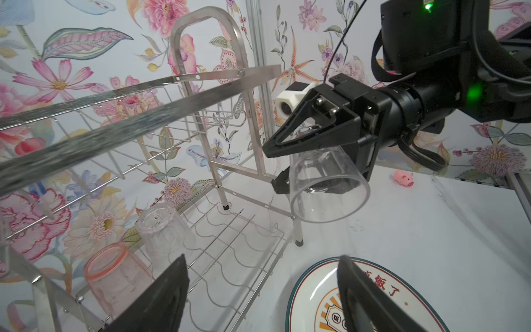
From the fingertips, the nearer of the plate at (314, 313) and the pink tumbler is the plate.
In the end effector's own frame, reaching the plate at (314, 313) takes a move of 8.0 cm right, 23.1 cm down and 9.4 cm forward.
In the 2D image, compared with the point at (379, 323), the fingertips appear higher.
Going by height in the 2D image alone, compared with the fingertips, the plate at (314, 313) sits lower.
